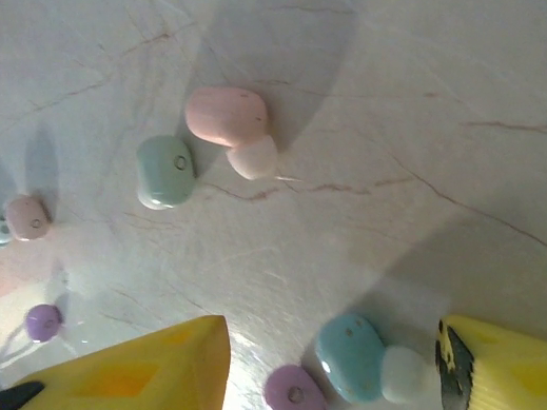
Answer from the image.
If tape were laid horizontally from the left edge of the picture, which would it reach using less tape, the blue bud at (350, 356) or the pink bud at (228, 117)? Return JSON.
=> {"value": "the pink bud"}
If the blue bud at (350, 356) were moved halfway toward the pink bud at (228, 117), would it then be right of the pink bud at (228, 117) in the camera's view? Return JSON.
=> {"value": "yes"}
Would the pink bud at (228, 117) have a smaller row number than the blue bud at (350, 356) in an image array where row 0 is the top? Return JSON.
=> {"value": "yes"}
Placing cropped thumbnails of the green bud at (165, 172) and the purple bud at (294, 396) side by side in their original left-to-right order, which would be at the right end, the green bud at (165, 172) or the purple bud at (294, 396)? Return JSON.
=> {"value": "the purple bud"}
